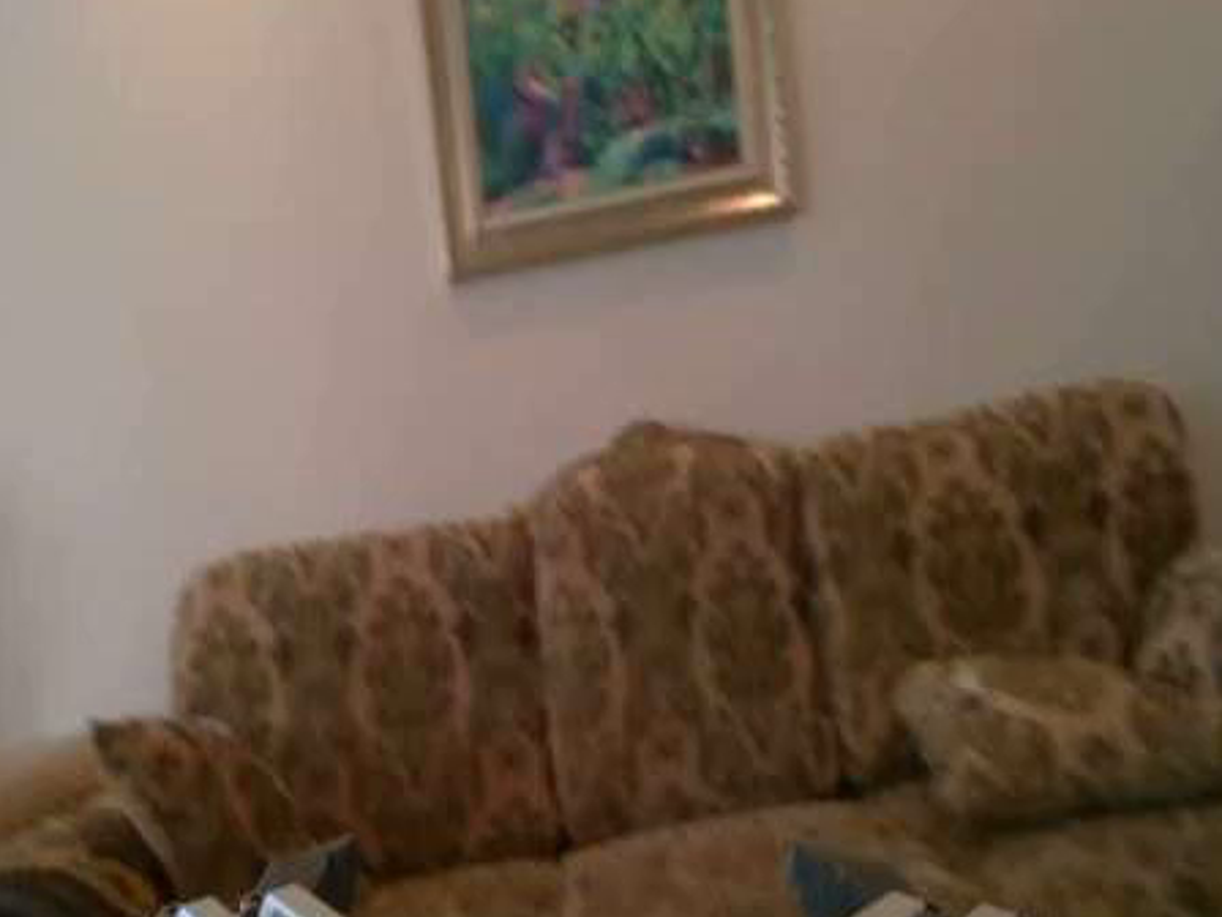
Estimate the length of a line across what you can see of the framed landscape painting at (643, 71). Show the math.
True size ~ 78.8 cm
Edge pixels: (434, 89), (784, 60)
Size in pixels = sqrt((784 - 434)**2 + (89 - 60)**2) = 351 px
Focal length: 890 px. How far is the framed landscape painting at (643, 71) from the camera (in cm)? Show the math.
Depth = focal length * true size / size in pixels = 890 * 78.8 / 351 = 199.8 cm
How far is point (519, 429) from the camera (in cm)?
200.8
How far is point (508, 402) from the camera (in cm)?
200.9
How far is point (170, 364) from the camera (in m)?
2.039
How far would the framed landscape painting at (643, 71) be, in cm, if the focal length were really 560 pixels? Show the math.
Depth = focal length * true size / size in pixels = 560 * 78.8 / 351 = 125.7 cm
